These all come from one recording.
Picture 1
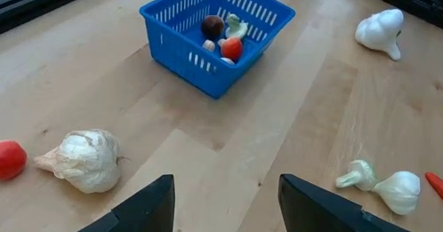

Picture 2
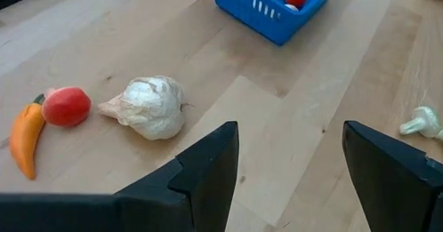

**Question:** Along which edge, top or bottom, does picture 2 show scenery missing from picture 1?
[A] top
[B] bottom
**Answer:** B

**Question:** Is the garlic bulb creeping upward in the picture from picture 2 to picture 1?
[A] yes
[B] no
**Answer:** B

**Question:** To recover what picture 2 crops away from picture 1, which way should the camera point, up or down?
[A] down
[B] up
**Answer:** B

